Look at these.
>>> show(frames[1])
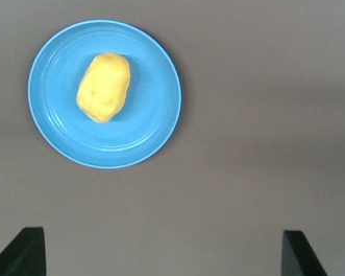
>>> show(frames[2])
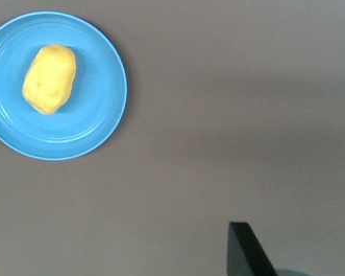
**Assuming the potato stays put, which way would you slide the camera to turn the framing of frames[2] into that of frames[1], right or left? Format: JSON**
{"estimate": "left"}

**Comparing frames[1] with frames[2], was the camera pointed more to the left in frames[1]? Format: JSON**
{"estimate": "yes"}

